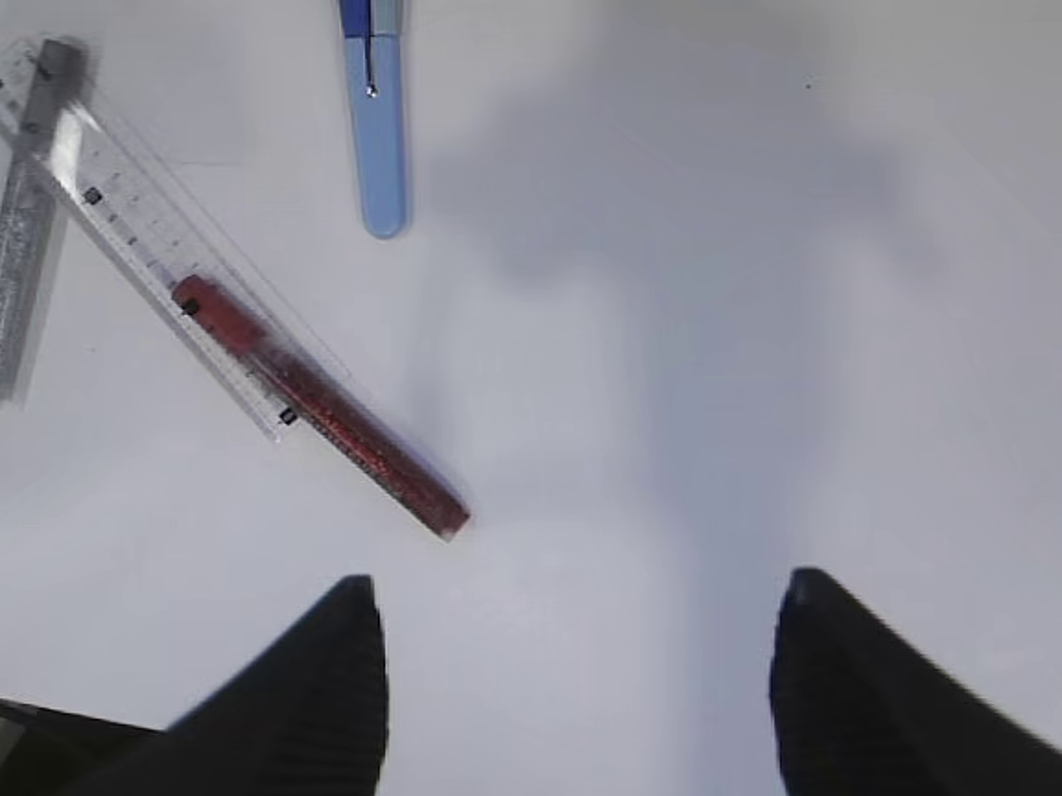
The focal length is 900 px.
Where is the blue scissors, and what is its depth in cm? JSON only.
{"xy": [375, 111], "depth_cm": 31.8}
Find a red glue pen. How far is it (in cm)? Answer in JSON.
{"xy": [325, 408], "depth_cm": 32.1}
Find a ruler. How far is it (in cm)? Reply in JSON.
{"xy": [141, 222], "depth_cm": 32.3}
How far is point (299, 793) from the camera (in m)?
0.086
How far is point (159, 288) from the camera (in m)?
0.323
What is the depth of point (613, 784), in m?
0.342
